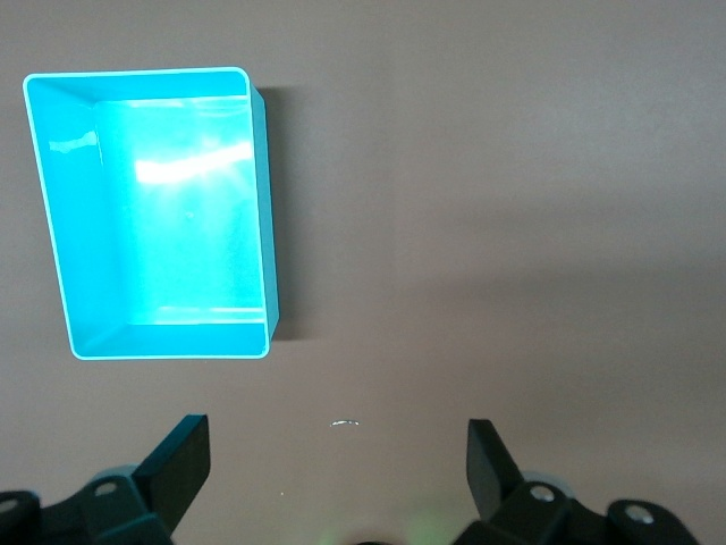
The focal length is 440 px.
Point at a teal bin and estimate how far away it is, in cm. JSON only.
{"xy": [152, 158], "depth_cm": 57.0}
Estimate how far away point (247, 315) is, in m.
0.616
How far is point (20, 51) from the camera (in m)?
0.544
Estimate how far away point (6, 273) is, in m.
0.608
